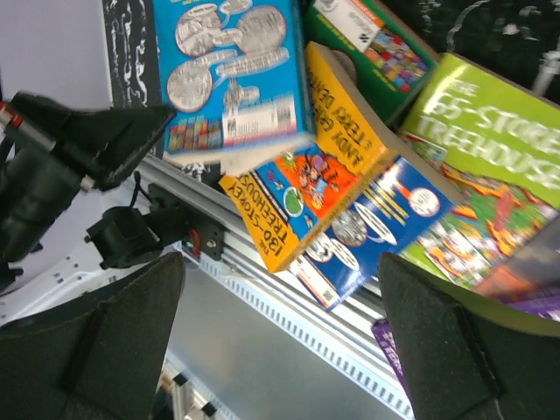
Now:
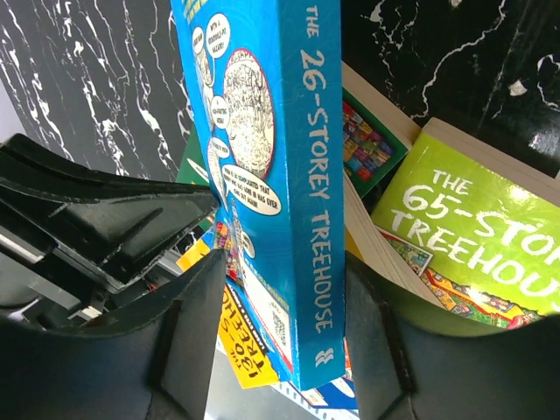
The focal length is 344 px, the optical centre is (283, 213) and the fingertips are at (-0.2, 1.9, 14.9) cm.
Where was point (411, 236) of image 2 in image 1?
[432, 136]
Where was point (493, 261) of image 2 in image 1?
[489, 147]
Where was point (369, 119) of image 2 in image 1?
[412, 45]
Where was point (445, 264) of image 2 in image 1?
[456, 156]
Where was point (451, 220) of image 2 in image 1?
[461, 118]
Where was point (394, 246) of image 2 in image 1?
[416, 146]
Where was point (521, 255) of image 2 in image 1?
[508, 139]
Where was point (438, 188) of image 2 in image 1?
[454, 93]
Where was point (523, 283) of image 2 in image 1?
[509, 162]
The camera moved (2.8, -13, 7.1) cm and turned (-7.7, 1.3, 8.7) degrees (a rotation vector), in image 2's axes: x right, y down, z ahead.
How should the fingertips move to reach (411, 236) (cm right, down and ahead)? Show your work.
Match in image 1: (432, 136)
Lens distortion: small
Without the rotation = (432, 136) rotated by (7.7, -1.3, -8.7) degrees = (412, 64)
Shift in y = 64 − 236 = -172 px
Pixels from centre = 64 − 213 = -149 px
Depth = (focal length × move down − pixels from centre × move ahead) / shift = (344 × (-13) − (-149) × 7.1) / (-172) = (-4472 − (-1057.9)) / (-172) = -3414.1 / (-172) = 19.8 cm
Right of the camera = (x − centre x) × depth / focal length = (411 − 283) × 19.8 / 344 = 7.4 cm
Down from the camera = (y − centre y) × depth / focal length = (236 − 213) × 19.8 / 344 = 1.3 cm
From the fingertips = (right, down, depth) − fingertips = (7.4, 1.3, 19.8) − (-0.2, 1.9, 14.9) = (7.6, -0.6, 4.9) cm
Between the fingers? no
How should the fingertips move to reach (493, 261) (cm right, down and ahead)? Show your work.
Match in image 1: (489, 147)
Lens distortion: small
Without the rotation = (489, 147) rotated by (7.7, -1.3, -8.7) degrees = (471, 68)
Shift in y = 68 − 261 = -193 px
Pixels from centre = 68 − 213 = -145 px
Depth = (focal length × move down − pixels from centre × move ahead) / shift = (344 × (-13) − (-145) × 7.1) / (-193) = (-4472 − (-1029.5)) / (-193) = -3442.5 / (-193) = 17.8 cm
Right of the camera = (x − centre x) × depth / focal length = (493 − 283) × 17.8 / 344 = 10.9 cm
Down from the camera = (y − centre y) × depth / focal length = (261 − 213) × 17.8 / 344 = 2.5 cm
From the fingertips = (right, down, depth) − fingertips = (10.9, 2.5, 17.8) − (-0.2, 1.9, 14.9) = (11.1, 0.6, 2.9) cm
Between the fingers? no
